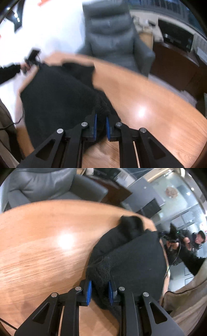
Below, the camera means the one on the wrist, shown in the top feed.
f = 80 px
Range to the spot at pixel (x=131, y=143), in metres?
0.049 m
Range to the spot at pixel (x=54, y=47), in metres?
0.739 m
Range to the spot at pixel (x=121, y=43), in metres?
0.723 m
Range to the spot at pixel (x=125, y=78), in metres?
0.219 m
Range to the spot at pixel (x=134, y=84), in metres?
0.200 m
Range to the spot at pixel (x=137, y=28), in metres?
0.609 m
